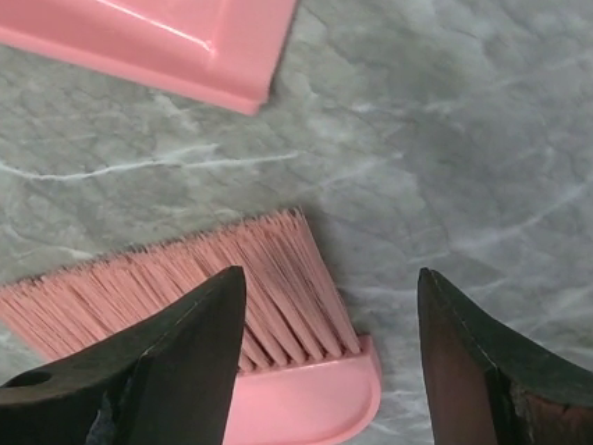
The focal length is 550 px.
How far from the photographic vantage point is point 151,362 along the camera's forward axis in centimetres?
9.1

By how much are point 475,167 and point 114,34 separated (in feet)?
0.314

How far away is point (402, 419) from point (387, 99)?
5.51 inches

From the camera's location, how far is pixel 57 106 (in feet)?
0.499

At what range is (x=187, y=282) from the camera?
17.8 cm

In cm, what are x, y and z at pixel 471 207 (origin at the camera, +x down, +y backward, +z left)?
(-0.4, -15.2, -5.0)

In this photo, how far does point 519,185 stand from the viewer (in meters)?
0.146

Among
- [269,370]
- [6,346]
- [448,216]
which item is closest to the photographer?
[448,216]

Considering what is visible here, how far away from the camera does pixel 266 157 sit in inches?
6.00

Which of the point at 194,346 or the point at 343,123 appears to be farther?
the point at 343,123

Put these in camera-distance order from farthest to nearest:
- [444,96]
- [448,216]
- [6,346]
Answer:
[6,346], [448,216], [444,96]

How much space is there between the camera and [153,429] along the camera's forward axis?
0.091 metres

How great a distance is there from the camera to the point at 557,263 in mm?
160

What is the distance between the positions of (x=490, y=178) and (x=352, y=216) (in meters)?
0.041

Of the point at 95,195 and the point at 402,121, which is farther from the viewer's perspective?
the point at 95,195

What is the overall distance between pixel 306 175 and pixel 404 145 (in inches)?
1.13

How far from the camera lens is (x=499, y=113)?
0.134m

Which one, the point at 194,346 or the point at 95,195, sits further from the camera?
the point at 95,195

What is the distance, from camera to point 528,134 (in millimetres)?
136

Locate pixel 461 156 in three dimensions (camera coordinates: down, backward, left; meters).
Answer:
(-0.018, -0.143, -0.044)

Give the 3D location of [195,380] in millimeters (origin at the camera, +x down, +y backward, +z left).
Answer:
(32, -114, 20)

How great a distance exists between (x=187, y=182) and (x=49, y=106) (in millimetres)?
41

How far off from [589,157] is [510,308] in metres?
0.058
